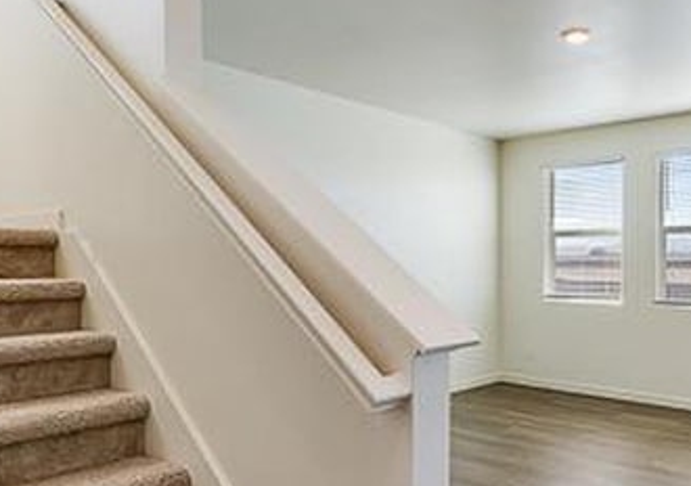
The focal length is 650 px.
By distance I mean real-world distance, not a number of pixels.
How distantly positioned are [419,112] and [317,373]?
14.0ft

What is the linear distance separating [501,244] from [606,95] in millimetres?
2107

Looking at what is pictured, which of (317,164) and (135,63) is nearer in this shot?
(135,63)

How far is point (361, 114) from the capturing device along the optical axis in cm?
519

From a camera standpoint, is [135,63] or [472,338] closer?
[472,338]

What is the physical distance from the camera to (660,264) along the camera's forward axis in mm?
5133

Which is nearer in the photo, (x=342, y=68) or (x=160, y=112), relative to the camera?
(x=160, y=112)

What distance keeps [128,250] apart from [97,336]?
26 cm

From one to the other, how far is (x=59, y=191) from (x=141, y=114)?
0.63 meters

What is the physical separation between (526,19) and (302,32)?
3.93ft

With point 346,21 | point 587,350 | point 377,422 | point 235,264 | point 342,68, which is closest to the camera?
point 377,422

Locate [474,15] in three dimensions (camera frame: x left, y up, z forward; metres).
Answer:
(-0.66, 1.13, 3.25)

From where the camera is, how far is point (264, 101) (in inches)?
179

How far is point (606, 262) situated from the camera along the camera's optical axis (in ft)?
18.3

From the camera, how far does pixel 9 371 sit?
6.02ft

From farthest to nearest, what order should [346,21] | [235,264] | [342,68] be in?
[342,68], [346,21], [235,264]

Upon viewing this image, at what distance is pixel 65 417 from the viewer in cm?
169

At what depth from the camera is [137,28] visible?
210cm

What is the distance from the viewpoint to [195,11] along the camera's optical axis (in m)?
2.06

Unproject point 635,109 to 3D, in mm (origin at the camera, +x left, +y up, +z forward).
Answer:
(-2338, 1072, 4972)

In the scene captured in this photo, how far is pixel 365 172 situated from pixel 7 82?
2.83m

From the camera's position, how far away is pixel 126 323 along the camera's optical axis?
1.98m

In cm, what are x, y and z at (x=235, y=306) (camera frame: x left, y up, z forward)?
(25, -15, 159)
